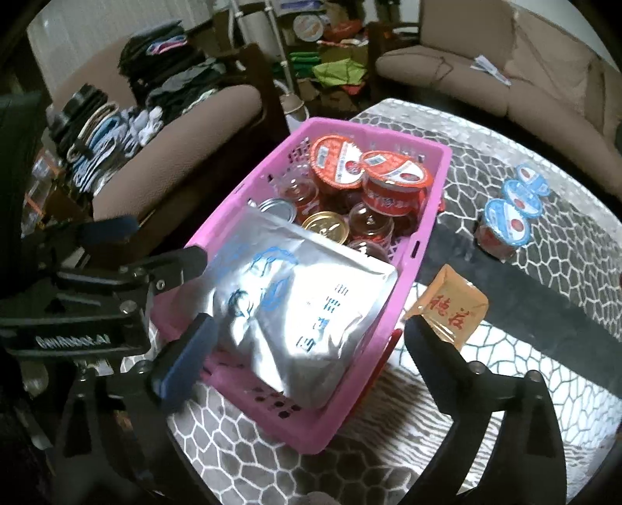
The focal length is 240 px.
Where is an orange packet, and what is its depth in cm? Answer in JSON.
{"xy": [452, 305], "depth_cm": 19.8}
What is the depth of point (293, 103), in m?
1.032
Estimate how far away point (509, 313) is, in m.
0.198
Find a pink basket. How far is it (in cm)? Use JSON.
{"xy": [307, 430], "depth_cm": 11.9}
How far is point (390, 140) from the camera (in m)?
0.262
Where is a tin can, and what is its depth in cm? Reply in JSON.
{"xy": [327, 223], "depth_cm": 23.5}
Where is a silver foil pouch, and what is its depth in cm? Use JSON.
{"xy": [294, 300], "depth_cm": 17.5}
